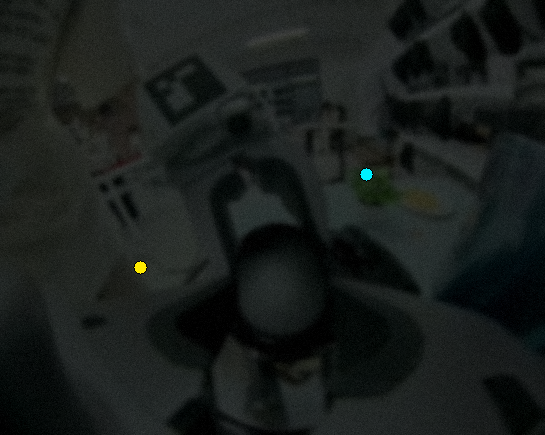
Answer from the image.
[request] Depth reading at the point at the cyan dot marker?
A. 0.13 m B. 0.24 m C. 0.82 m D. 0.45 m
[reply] B. 0.24 m
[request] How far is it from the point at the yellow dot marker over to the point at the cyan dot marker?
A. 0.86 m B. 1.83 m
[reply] B. 1.83 m
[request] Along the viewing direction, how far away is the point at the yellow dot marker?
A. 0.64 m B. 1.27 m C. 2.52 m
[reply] B. 1.27 m
